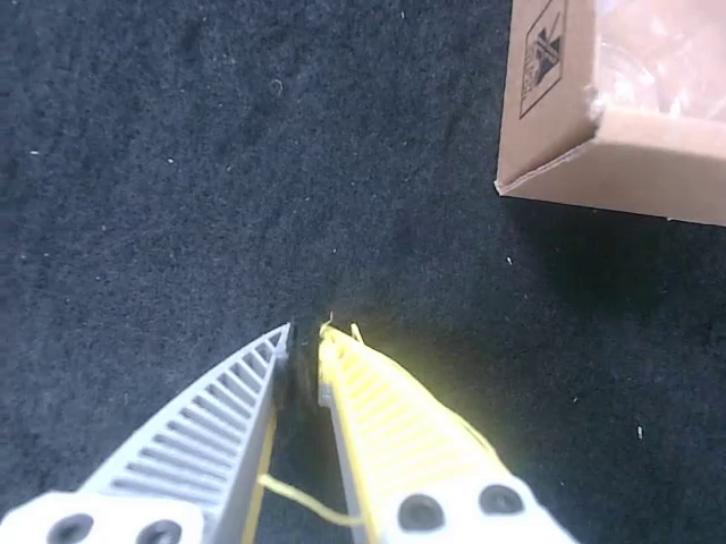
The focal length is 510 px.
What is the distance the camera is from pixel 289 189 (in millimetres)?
141

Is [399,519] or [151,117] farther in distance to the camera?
[151,117]

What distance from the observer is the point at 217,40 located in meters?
0.145

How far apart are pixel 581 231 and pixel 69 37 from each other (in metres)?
0.151

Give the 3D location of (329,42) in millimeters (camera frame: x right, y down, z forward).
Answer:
(-6, -64, 147)

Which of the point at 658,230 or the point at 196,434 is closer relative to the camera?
the point at 196,434

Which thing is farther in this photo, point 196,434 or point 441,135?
point 441,135

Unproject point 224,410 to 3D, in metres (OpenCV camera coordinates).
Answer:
(-0.024, 0.027, 0.098)

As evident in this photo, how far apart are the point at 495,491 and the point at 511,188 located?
0.085 m

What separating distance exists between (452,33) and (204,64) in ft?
0.232

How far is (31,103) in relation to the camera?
13.9 centimetres

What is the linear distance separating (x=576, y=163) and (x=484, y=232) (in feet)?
0.119

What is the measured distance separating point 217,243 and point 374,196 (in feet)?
0.146

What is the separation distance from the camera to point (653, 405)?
0.141 metres

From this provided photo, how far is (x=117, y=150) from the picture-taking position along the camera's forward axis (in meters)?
0.139

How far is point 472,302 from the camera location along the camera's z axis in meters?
0.141

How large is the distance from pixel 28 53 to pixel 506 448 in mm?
167

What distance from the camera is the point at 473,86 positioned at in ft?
0.484

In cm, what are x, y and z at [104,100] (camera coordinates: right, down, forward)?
(-6.6, -4.5, 14.1)

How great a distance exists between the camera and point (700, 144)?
9.6cm

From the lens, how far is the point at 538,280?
0.143 metres
